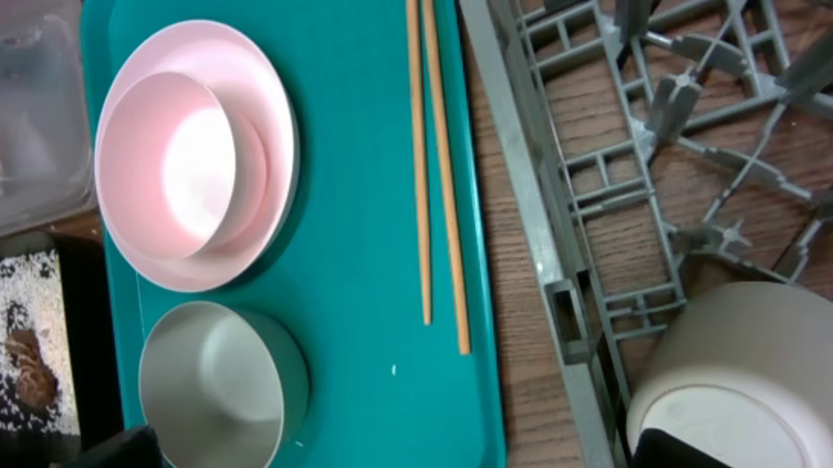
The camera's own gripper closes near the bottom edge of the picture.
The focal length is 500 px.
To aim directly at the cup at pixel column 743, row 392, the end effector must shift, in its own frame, down.
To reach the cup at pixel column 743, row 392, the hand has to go right.
